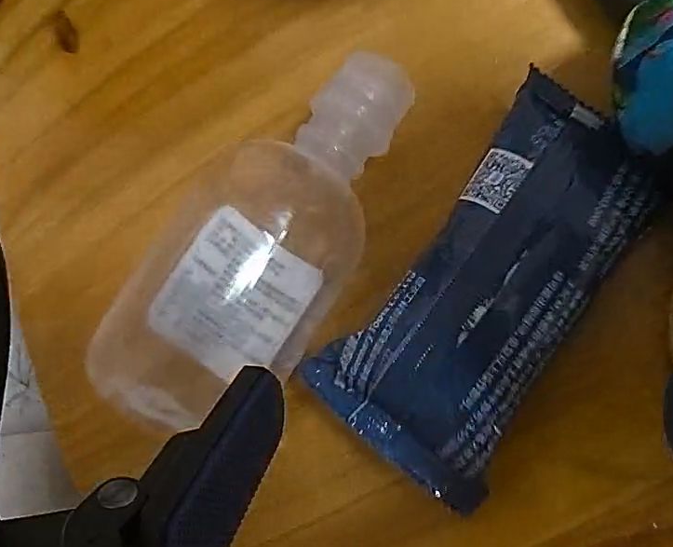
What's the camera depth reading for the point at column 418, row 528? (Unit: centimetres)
18.3 centimetres or so.
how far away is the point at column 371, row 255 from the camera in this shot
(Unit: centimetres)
The depth is 19.4 centimetres.
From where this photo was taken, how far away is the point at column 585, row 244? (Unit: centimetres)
Somewhere near 16.0 centimetres.
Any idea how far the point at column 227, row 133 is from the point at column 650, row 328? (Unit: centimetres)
They're about 16.9 centimetres apart.
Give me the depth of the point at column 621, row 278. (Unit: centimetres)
Maybe 16.7 centimetres.
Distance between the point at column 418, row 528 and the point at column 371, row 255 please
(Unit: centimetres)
They're about 9.5 centimetres apart.
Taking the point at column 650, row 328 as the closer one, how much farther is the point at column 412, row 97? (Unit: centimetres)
That's about 3.2 centimetres.
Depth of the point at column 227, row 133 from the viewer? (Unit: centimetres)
I'd say 21.9 centimetres.
